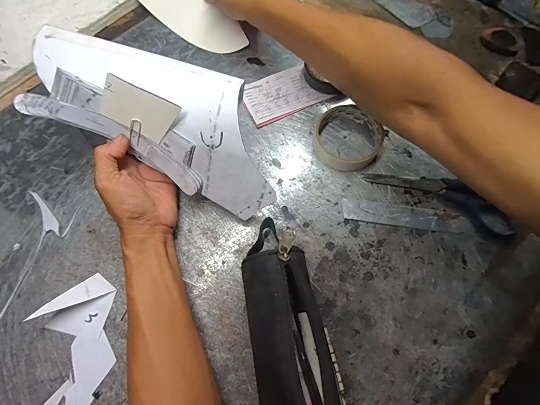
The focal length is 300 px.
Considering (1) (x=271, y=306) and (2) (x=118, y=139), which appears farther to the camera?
(2) (x=118, y=139)

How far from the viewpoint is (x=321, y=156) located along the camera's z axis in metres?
0.394

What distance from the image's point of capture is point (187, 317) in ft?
0.950

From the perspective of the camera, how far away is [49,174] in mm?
367

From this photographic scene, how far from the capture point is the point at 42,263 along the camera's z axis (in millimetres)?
329

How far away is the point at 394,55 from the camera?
0.914ft

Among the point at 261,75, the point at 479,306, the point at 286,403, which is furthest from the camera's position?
the point at 261,75

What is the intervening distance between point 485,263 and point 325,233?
17.2cm

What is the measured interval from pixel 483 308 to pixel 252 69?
0.409 m

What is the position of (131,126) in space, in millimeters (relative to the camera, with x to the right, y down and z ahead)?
(-140, -76, 296)

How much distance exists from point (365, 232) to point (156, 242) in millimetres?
233

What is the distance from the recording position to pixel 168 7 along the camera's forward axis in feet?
1.518

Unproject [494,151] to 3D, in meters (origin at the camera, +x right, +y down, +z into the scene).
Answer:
(0.156, -0.036, 0.224)

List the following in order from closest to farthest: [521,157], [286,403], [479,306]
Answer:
1. [521,157]
2. [286,403]
3. [479,306]

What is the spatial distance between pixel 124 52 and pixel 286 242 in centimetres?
24.9

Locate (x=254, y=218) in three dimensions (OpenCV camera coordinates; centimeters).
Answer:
(-2.1, 1.9, 36.2)

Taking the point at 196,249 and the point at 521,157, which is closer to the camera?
the point at 521,157

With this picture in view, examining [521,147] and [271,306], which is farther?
[271,306]

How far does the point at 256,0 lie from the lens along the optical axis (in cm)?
36.0

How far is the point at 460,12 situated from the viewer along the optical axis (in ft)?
1.738

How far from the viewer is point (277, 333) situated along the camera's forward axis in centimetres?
25.2

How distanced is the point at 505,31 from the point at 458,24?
0.068m

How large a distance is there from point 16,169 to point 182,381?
13.35 inches
